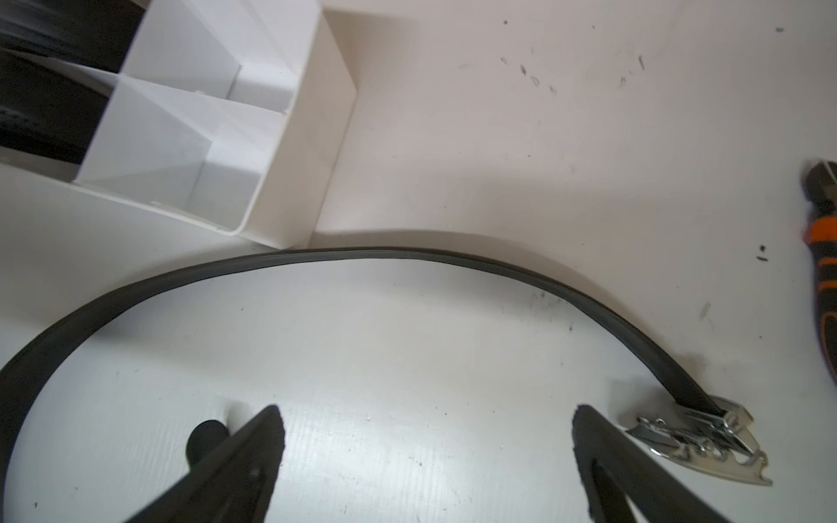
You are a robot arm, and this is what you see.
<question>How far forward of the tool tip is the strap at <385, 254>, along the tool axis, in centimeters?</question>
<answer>~15.7 cm.</answer>
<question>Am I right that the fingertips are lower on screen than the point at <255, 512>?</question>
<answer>No.</answer>
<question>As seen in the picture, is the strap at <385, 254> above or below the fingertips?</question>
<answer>Above.</answer>
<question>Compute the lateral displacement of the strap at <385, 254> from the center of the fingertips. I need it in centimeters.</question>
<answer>Left by 3.1 cm.</answer>
